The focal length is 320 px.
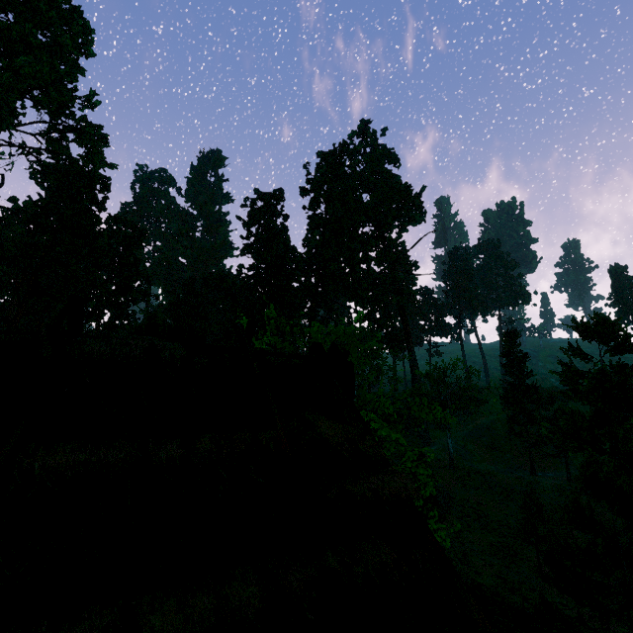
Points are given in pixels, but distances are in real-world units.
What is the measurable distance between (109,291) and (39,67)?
1972cm

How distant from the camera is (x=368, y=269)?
184 ft

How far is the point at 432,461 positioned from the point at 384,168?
45.3 m

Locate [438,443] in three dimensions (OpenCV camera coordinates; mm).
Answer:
(15751, 16389, 40812)

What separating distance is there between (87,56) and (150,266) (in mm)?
36391

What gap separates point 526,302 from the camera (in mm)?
68688

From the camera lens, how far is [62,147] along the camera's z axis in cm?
3441

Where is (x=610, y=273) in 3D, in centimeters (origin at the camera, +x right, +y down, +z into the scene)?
(6333, -926, 6812)

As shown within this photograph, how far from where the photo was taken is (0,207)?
30453 mm

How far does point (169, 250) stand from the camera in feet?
221

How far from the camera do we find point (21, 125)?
2736 cm

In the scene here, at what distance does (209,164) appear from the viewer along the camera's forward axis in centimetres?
7912

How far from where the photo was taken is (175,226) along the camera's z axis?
67.6 metres

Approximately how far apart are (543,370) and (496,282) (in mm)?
26352

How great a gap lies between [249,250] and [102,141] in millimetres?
19923

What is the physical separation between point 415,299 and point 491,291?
133ft

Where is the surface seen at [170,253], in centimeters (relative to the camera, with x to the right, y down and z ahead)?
(-3100, -1334, 6725)

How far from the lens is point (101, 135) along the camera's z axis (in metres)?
34.7
